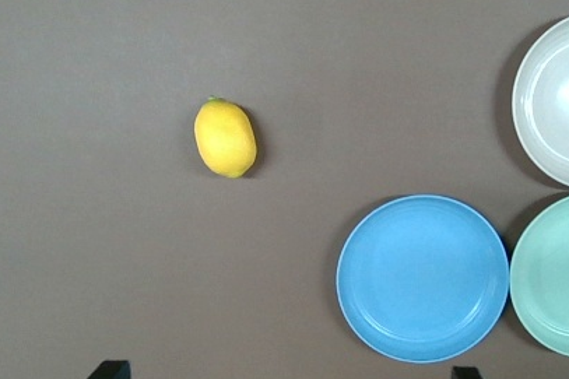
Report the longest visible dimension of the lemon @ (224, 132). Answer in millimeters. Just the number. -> 92
